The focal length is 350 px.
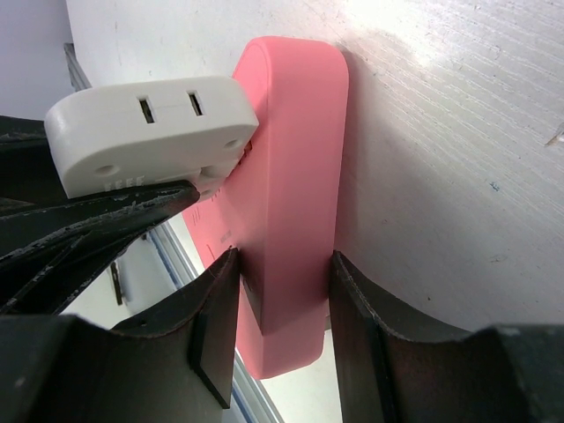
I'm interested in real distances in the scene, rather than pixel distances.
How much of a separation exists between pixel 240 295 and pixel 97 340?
111 mm

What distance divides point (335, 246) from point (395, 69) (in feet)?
0.259

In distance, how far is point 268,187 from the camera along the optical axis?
11.4cm

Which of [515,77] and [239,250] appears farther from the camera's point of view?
[239,250]

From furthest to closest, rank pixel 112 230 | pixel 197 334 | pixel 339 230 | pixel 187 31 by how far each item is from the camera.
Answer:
1. pixel 187 31
2. pixel 339 230
3. pixel 112 230
4. pixel 197 334

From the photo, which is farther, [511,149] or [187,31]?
[187,31]

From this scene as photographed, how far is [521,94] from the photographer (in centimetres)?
8.5

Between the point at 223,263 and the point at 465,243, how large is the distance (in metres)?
0.081

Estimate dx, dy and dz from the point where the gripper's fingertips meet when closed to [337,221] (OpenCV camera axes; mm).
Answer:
(23, -16, 4)

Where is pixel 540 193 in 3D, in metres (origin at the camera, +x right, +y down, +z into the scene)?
(0.064, -0.006, 0.088)

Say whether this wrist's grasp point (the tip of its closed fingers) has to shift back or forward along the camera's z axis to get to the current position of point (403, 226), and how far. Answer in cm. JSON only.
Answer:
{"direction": "back", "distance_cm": 2.4}

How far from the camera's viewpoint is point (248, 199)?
0.129 metres

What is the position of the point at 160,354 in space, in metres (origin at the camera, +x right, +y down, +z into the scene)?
(-0.020, 0.021, 0.054)

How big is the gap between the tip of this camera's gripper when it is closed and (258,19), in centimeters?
11.1

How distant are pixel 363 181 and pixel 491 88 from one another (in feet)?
0.180

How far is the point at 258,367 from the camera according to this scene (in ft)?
0.469

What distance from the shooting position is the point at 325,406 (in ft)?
0.685

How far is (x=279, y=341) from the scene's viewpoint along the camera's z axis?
0.457 feet

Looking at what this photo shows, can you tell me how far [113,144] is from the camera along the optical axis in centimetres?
8.1

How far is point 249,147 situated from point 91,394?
0.092 meters

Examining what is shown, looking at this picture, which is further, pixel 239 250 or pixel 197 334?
pixel 239 250

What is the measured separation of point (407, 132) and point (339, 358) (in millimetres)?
77

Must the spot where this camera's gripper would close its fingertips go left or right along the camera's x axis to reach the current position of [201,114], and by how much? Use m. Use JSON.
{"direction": "left", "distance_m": 0.022}

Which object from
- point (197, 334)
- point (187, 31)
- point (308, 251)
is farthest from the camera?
point (187, 31)

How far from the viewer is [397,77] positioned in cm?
11.1

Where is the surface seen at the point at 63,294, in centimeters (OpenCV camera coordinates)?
(-7.7, 2.7, 11.7)

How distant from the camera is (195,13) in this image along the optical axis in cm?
20.6
